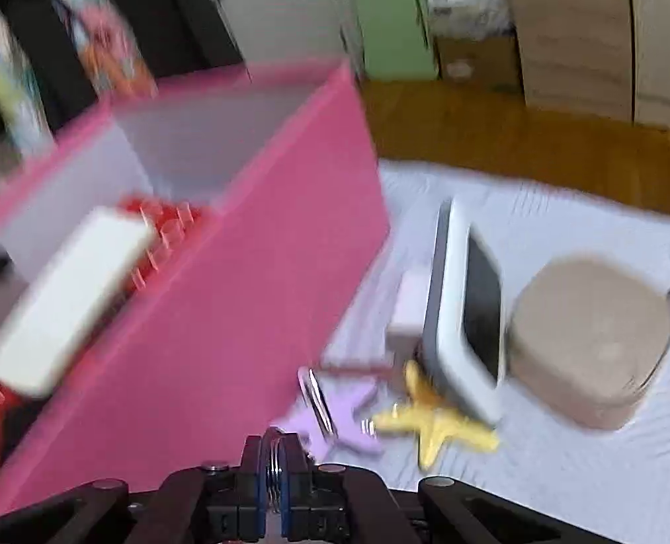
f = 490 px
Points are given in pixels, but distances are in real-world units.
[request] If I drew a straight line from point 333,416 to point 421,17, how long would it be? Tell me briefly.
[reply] 221.1 centimetres
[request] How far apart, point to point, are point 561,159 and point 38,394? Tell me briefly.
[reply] Close to 166.6 centimetres.
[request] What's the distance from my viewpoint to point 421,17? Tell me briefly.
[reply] It's 201.1 centimetres away.
